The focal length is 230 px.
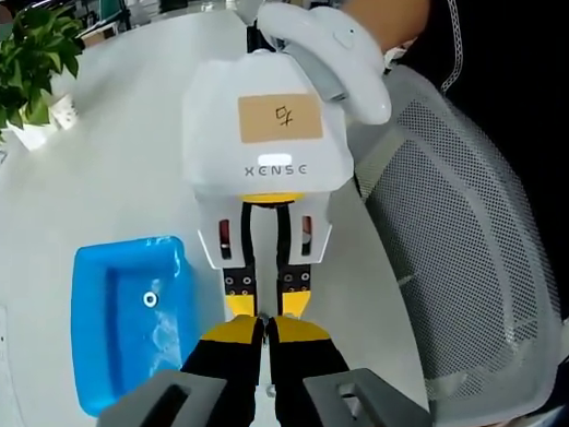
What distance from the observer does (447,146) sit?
0.21 m

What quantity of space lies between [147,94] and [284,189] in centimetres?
49.2

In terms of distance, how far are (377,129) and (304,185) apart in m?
0.27

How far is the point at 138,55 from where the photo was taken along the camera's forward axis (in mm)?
536

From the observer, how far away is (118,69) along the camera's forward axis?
0.48 meters

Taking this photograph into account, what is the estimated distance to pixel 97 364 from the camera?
0.13 m

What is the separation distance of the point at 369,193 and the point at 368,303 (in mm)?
168

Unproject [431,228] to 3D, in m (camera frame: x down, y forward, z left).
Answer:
(0.018, 0.235, -0.177)

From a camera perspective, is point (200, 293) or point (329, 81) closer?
point (329, 81)

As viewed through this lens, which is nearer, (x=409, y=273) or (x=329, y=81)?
(x=329, y=81)

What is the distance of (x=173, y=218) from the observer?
245mm

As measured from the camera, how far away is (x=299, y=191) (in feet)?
0.24

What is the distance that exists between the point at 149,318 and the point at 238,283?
11.8 cm

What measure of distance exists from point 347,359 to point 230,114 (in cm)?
22.5

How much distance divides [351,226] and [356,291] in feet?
0.25

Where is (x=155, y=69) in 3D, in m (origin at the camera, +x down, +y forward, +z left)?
(-0.388, 0.456, 0.333)

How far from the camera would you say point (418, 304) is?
231 millimetres

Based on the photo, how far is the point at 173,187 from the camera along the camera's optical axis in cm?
26.7

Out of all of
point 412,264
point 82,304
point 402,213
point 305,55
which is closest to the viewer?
point 305,55

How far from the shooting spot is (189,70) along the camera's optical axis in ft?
1.46

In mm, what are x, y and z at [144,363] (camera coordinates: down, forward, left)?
(146, 157, 130)

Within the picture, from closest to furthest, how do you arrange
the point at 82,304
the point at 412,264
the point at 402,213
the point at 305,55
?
the point at 305,55 < the point at 82,304 < the point at 412,264 < the point at 402,213

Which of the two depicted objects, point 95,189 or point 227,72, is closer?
point 227,72
